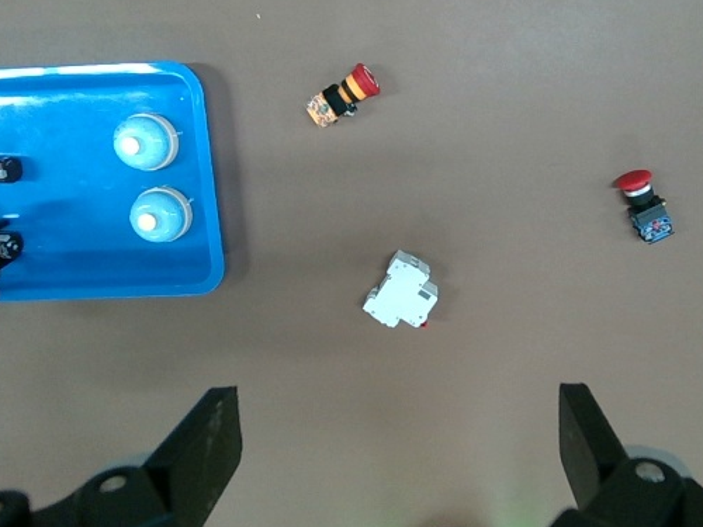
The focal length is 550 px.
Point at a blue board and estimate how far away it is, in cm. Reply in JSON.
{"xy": [52, 117], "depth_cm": 61.5}
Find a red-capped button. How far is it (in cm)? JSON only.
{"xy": [636, 180], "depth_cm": 59.6}
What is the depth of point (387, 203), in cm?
63.3
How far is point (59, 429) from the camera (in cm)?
70.2
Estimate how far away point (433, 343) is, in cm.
66.8
